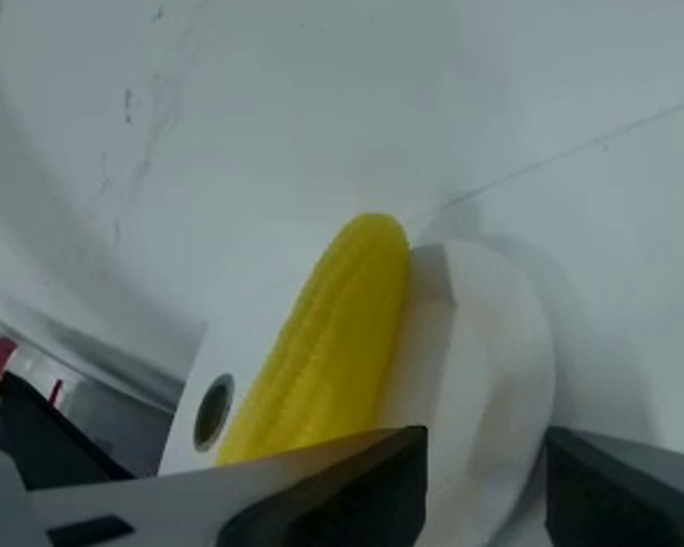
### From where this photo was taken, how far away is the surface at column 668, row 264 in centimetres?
9.4

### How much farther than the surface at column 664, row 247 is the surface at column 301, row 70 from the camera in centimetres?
8.5

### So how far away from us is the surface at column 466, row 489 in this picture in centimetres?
11.7

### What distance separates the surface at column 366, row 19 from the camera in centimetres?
15.0

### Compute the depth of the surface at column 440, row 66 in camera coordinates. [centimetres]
15.6

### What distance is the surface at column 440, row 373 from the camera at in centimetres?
15.3

